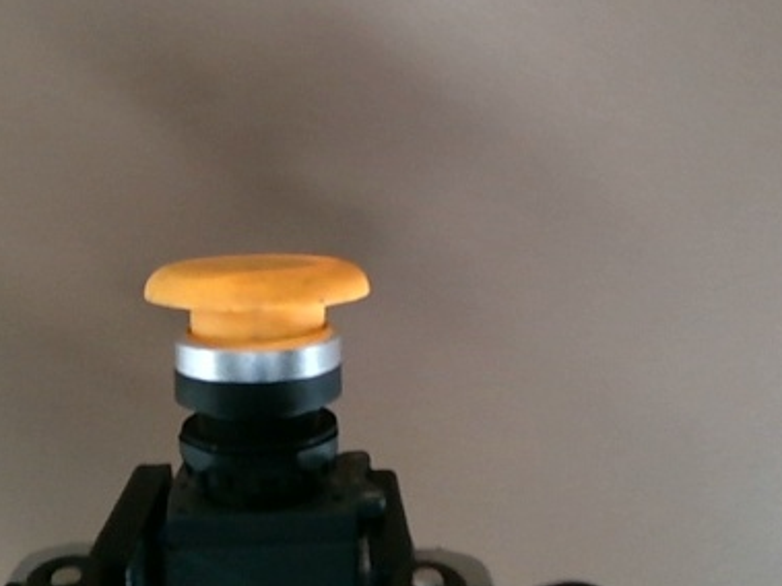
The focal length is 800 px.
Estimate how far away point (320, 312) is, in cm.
13.9
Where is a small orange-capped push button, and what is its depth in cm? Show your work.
Location: (250, 300)
Edge pixels: (151, 302), (347, 302)
Size in the image = 347 - 151 = 196 px
Physical size ~ 3.4 cm
Depth = focal length * physical size / size in the image = 800 * 3.4 / 196 = 13.9 cm
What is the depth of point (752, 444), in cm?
32.6
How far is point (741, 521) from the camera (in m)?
0.34
